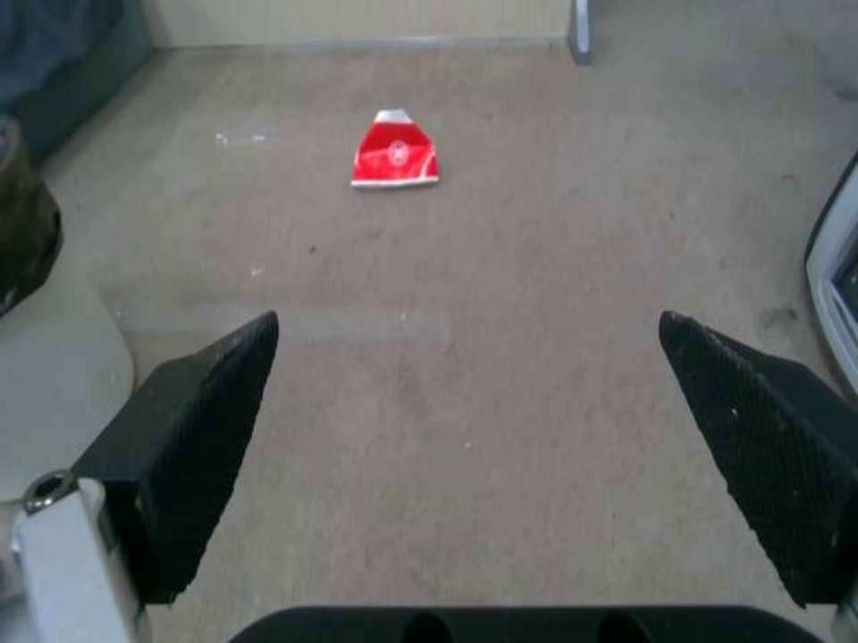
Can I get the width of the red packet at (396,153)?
My estimate is 15.0 centimeters.
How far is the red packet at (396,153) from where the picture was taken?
Looks like 82.1 centimeters.
